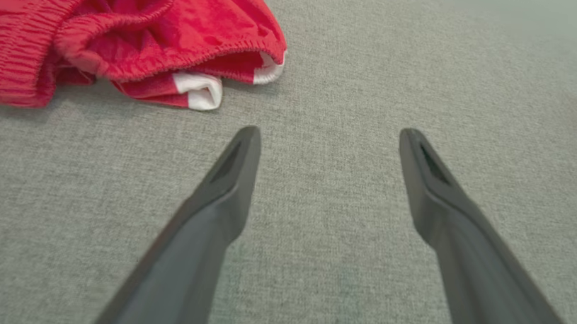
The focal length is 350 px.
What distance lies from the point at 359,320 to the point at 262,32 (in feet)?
0.51

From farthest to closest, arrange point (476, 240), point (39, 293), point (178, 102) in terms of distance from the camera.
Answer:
point (178, 102) > point (39, 293) > point (476, 240)

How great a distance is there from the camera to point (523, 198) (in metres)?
0.20

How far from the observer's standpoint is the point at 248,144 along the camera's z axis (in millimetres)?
97

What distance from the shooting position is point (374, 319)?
0.485ft

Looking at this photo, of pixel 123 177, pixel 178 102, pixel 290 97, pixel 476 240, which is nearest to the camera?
pixel 476 240

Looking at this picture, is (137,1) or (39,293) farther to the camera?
(137,1)

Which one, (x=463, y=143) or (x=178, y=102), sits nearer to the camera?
(x=178, y=102)

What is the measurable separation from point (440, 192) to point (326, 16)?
21.9cm

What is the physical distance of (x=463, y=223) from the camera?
7.0 cm

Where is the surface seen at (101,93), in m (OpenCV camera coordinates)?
(-0.090, -0.033, 0.170)

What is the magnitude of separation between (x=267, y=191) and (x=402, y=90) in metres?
0.12

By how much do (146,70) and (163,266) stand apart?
111mm

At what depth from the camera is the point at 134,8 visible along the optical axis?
6.75 inches

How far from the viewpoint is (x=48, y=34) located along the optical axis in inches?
5.56

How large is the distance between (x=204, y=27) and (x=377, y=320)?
0.569 feet

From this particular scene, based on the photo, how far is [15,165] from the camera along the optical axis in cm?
14.5

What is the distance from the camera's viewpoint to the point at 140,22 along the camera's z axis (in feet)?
0.53

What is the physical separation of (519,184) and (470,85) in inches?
3.42

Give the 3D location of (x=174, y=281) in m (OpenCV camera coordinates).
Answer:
(-0.021, 0.022, 0.070)

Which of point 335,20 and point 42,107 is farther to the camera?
point 335,20

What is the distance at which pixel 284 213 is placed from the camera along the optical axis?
16.1 centimetres

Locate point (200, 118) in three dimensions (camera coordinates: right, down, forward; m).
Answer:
(-0.044, -0.022, 0.176)
